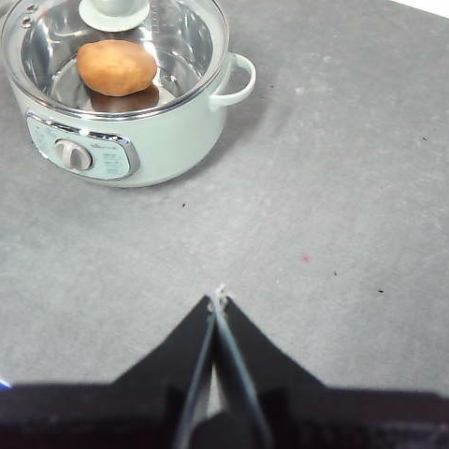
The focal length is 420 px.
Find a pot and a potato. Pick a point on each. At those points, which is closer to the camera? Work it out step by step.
Pot: pixel (138, 139), depth: about 42.6 cm
Potato: pixel (115, 67), depth: about 48.2 cm
Depths: 42.6 < 48.2
Closer to the camera: pot
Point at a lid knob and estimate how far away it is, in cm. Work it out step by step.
Pixel: (103, 14)
Edge pixels: (80, 15), (147, 15)
Size in pixels = 147 - 80 = 67 px
Real size: about 7.6 cm
Distance from the camera = focal length * real size / size in pixels = 420 * 7.6 / 67 = 47.6 cm
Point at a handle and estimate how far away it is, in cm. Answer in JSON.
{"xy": [219, 100], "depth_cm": 44.5}
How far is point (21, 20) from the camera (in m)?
0.461
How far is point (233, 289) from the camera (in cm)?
46.7
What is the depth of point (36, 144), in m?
0.469
